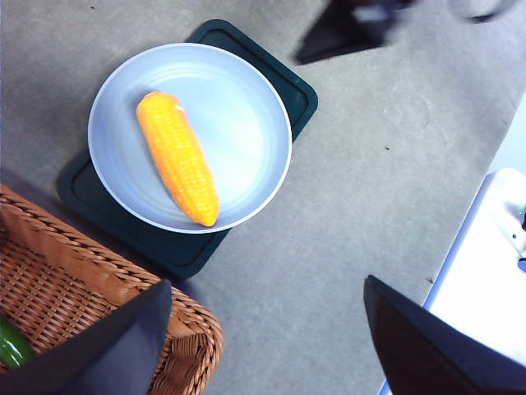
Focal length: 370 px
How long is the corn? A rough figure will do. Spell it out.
fourteen centimetres

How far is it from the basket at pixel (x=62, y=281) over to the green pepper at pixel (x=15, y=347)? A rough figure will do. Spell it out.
six centimetres

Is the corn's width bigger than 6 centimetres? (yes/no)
no

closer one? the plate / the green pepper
the green pepper

